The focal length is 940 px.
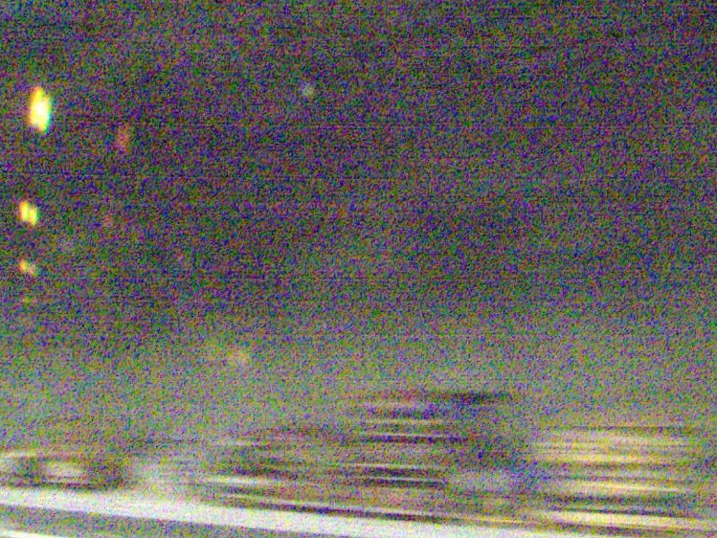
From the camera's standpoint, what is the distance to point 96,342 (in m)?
16.7

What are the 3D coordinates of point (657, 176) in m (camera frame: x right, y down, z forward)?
(3.24, -0.97, 10.07)

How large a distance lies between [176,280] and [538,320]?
6.32 meters

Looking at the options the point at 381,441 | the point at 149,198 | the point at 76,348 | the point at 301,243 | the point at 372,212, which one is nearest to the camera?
the point at 381,441

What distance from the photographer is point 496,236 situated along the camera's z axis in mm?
11499

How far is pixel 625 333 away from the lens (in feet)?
34.9

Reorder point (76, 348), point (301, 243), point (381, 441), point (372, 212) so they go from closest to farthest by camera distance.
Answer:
point (381, 441) → point (372, 212) → point (301, 243) → point (76, 348)

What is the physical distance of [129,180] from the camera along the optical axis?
48.4 ft

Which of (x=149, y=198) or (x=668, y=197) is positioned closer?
(x=668, y=197)

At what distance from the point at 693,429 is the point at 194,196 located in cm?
787

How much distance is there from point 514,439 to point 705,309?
110 inches

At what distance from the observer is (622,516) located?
892cm

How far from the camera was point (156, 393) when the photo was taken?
15.7m

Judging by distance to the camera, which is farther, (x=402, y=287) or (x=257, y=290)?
(x=257, y=290)

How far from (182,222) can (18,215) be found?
3715 millimetres

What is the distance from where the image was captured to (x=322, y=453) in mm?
11254

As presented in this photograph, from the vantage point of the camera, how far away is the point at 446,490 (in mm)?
10337

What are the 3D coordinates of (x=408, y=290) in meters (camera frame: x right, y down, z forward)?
(0.68, 0.28, 12.49)

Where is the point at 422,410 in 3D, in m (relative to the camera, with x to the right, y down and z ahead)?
(0.73, 1.53, 10.49)

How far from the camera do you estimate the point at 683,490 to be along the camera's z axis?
29.6 ft

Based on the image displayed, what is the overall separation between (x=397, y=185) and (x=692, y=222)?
12.4ft

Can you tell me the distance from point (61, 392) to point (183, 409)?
3.19 m
